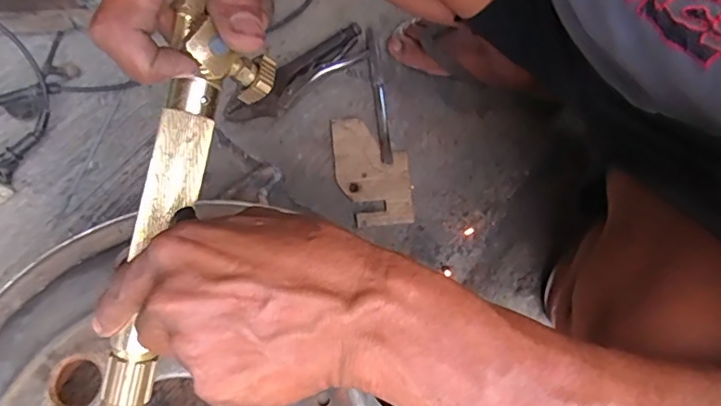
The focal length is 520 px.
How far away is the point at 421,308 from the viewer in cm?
20.6

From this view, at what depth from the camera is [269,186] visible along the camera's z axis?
651 mm

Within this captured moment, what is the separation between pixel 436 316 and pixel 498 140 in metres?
0.524

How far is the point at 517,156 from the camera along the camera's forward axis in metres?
0.676

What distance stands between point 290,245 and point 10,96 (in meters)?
0.600

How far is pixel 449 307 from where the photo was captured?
20.6cm

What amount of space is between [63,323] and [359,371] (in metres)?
0.292

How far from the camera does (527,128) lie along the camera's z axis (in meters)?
0.693

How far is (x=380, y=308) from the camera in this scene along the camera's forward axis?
0.675ft

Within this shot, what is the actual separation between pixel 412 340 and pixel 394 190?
0.458 meters

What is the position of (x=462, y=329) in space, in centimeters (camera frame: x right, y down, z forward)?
(3.9, 4.9, 20.1)

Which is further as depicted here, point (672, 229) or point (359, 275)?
point (672, 229)

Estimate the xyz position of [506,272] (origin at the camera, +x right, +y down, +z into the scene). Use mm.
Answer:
(172, 81, 618)

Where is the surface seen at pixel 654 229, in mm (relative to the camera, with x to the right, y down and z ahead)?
(171, 15, 304)

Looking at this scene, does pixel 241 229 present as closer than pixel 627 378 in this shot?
No

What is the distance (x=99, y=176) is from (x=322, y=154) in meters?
0.276

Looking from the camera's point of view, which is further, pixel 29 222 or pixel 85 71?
pixel 85 71

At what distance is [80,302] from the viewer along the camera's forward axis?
0.401 meters

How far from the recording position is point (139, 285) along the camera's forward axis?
230 mm

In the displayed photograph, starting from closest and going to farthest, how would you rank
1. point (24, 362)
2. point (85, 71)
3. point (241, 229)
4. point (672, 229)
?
point (241, 229)
point (672, 229)
point (24, 362)
point (85, 71)

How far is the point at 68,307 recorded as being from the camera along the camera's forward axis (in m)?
0.402

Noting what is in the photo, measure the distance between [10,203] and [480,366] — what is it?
2.119 feet

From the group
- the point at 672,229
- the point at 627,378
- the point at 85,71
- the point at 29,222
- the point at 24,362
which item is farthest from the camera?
the point at 85,71
